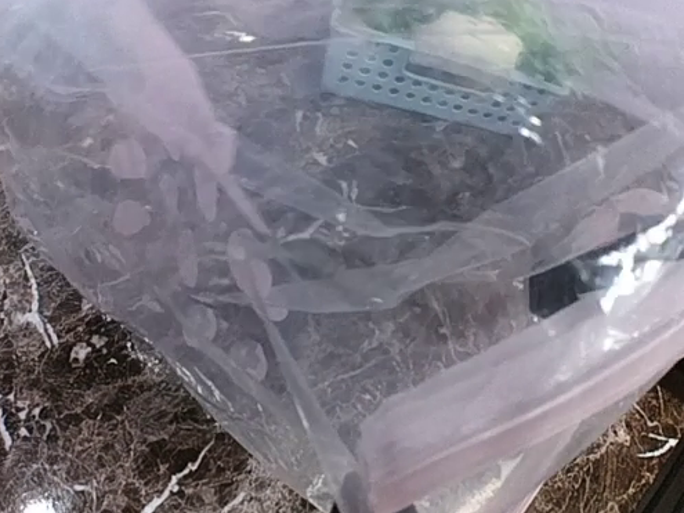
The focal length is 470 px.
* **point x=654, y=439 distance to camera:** 32.2 cm
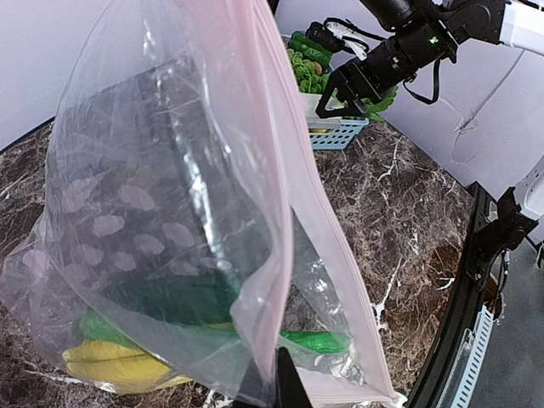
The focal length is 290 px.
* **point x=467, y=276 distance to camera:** 43.6 cm
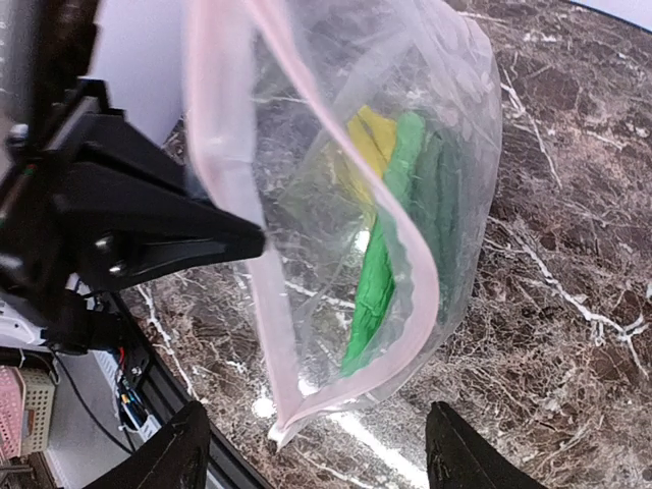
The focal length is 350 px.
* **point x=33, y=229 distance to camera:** 8.4 cm
